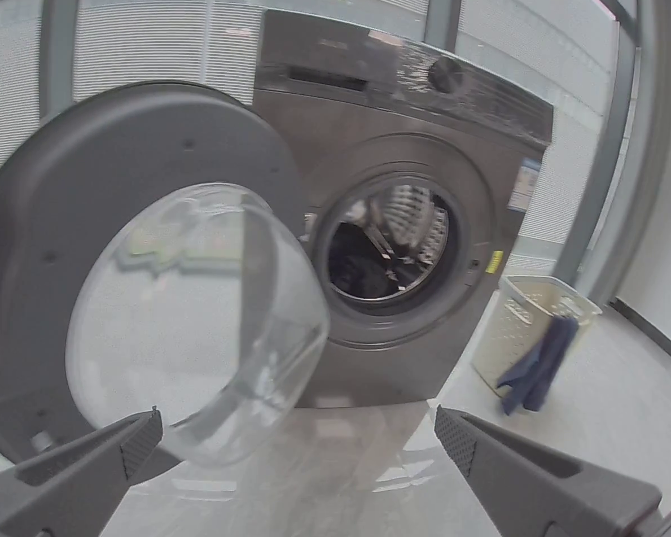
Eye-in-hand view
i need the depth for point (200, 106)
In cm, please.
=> 18.6 cm
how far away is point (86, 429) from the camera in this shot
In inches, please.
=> 6.7 in
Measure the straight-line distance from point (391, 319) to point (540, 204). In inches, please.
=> 65.6 in
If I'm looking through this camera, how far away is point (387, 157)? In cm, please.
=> 47.2 cm
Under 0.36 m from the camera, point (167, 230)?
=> yes
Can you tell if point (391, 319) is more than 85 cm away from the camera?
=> no
